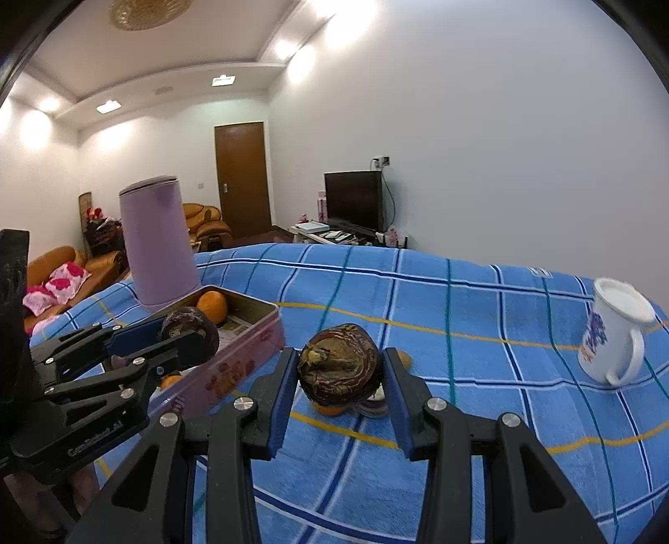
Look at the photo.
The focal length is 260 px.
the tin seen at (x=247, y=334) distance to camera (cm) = 24
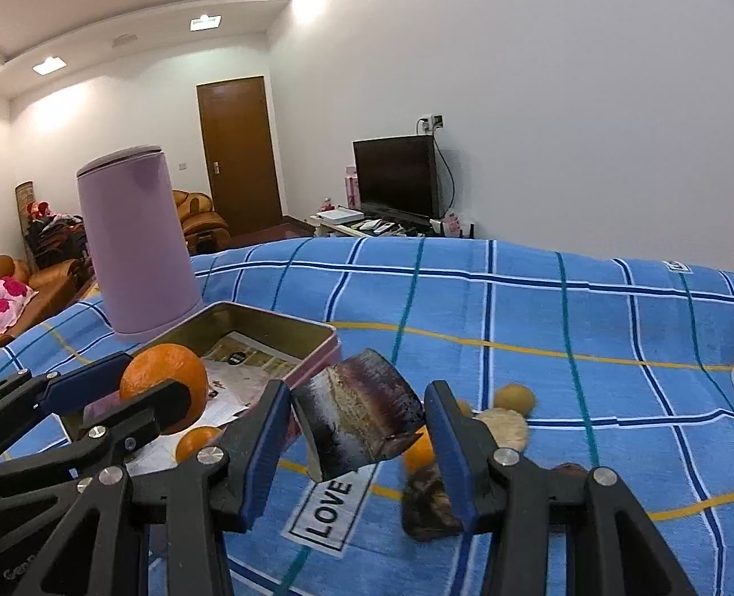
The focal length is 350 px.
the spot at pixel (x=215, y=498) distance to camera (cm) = 6
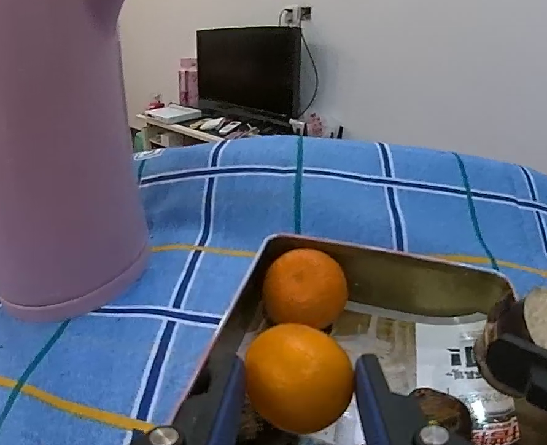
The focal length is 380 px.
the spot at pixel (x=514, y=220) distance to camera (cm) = 30
